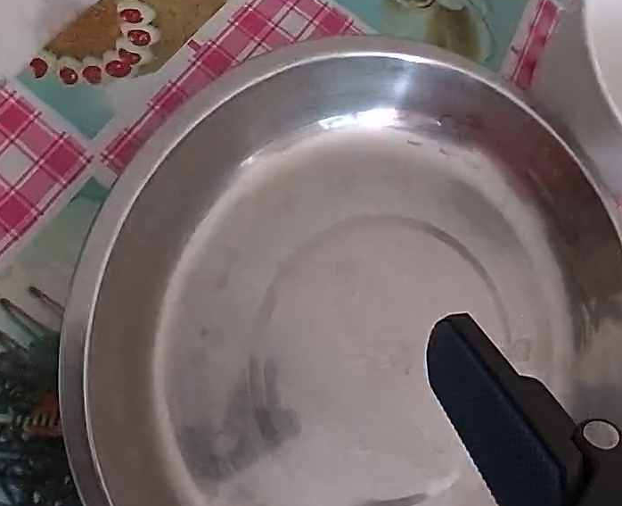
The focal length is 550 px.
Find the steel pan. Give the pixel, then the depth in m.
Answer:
[357, 305], 0.202 m

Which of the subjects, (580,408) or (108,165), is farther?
(580,408)

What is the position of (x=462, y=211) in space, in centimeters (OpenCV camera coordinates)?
(6.5, -1.6, 22.7)

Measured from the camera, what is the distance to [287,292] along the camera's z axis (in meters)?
0.194

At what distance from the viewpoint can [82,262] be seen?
0.142 metres

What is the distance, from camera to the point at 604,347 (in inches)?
8.70

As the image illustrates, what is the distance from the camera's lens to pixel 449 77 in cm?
20.7

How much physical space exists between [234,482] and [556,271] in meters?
0.161

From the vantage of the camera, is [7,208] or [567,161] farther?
[567,161]

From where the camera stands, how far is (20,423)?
0.151 metres

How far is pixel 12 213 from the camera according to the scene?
0.544ft

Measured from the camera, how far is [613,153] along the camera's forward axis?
210 mm

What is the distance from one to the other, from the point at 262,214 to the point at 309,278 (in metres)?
0.029

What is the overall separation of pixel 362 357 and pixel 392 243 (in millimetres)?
46

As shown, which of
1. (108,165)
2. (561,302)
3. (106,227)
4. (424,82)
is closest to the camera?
(106,227)

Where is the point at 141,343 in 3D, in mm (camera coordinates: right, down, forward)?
(-53, 30, 168)

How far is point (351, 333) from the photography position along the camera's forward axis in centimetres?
19.9

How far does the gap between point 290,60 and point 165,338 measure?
0.103 metres
